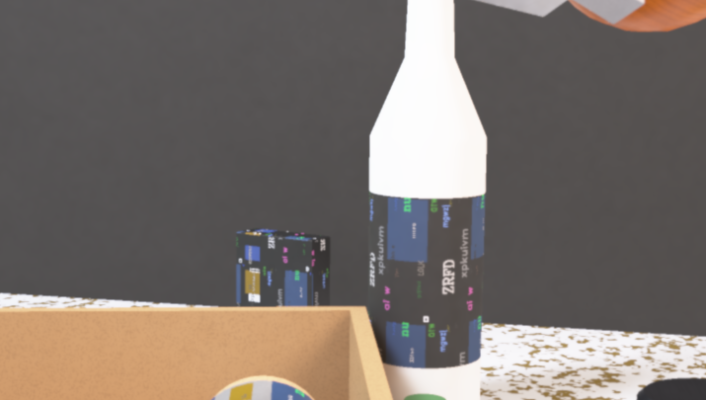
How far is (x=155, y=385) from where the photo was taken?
734 millimetres

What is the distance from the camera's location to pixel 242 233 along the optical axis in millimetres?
957

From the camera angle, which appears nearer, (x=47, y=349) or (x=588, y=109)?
(x=47, y=349)

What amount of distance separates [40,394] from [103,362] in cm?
4.5

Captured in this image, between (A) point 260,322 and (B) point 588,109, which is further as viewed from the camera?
(B) point 588,109

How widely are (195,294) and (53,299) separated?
0.141 metres

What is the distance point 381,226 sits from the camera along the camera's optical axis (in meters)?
0.732

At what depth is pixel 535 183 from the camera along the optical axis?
1001mm

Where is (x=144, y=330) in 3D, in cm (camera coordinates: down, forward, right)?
(8.3, 72.9, -13.3)

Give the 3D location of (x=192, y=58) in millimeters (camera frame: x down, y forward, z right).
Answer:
(-131, 1060, -149)

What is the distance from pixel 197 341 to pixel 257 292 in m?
0.224

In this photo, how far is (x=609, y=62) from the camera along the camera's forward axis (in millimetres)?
974

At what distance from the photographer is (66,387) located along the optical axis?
2.399 feet

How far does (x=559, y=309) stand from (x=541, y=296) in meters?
0.019

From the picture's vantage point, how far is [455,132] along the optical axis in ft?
2.344

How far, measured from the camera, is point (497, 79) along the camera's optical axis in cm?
99.8
